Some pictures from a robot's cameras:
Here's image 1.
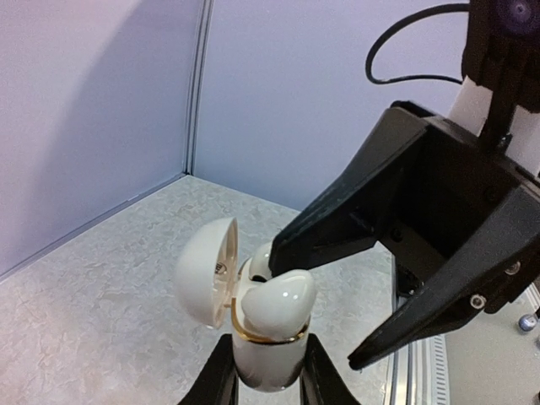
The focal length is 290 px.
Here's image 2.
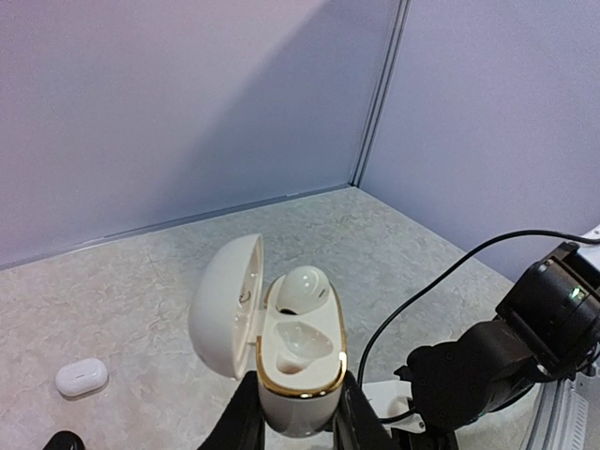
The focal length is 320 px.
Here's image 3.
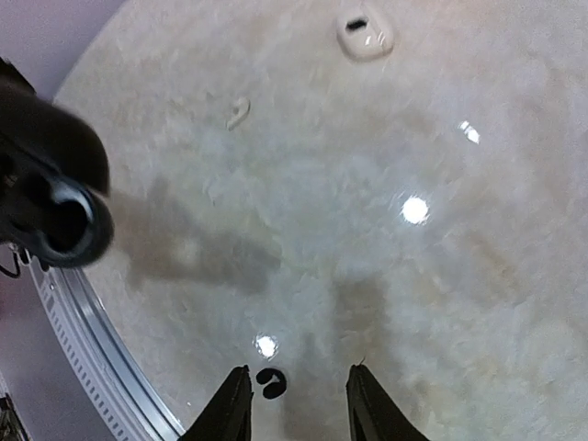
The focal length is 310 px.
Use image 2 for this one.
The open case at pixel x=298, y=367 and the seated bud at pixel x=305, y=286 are 27 mm apart.
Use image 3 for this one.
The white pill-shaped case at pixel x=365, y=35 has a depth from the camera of 228 mm.
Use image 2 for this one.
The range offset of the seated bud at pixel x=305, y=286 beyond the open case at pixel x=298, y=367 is 21 mm.
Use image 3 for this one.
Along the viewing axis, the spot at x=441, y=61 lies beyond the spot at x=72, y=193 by 162 mm.
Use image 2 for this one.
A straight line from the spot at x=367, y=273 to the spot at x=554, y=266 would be 428 mm long.
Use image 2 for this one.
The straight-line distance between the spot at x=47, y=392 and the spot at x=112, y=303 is 170 mm.
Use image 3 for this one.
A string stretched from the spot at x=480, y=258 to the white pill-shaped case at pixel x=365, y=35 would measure 201 mm.
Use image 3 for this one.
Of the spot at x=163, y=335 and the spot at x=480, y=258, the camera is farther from the spot at x=163, y=335.
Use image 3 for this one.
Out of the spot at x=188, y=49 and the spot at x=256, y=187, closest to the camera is the spot at x=256, y=187.
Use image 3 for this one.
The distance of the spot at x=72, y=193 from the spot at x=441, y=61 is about 277 mm.
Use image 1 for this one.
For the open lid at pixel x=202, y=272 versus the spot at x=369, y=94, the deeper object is the spot at x=369, y=94.
